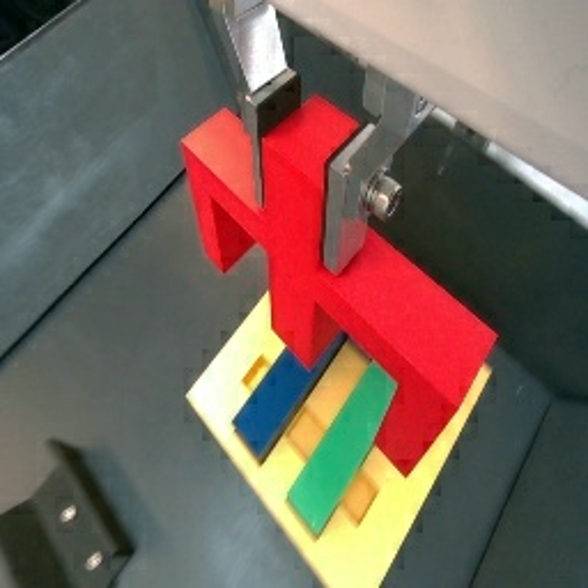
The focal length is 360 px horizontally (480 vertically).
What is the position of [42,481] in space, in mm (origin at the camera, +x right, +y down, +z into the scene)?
(-283, 163, 410)

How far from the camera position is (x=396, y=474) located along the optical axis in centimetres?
34.6

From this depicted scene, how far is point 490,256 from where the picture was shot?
1.273ft

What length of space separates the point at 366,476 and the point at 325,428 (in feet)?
0.173

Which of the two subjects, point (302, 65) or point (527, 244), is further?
point (302, 65)

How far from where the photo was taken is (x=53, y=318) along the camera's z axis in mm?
482

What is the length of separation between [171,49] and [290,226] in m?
0.497

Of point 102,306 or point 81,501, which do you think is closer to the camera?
point 81,501

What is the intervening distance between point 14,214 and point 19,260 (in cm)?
4.4

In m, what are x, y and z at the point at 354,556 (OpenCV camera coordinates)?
(0.061, 0.180, 0.323)

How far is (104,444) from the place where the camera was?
1.384 ft

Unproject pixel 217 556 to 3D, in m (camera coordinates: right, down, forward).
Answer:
(-0.075, 0.209, 0.376)

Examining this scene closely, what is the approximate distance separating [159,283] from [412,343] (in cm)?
42.5

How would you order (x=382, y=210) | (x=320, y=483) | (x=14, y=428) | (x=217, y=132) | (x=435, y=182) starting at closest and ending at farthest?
1. (x=382, y=210)
2. (x=217, y=132)
3. (x=320, y=483)
4. (x=435, y=182)
5. (x=14, y=428)

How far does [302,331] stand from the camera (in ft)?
0.592

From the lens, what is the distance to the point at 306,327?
6.88 inches

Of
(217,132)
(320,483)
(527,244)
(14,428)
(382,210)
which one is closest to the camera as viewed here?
(382,210)

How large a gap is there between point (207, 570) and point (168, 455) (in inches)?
4.05

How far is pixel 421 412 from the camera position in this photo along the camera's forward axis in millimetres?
137

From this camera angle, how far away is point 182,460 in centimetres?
41.2

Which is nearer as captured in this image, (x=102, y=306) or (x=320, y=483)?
(x=320, y=483)

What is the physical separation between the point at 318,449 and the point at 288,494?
41 millimetres

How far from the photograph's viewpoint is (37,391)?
0.447m
